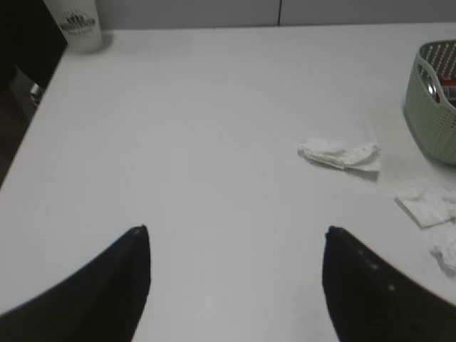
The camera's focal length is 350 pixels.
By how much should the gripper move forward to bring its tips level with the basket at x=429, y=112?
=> 12.6 inches
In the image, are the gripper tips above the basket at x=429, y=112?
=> no
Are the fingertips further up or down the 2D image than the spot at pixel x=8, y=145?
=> down
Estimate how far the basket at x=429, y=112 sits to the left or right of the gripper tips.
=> 9.4 inches right
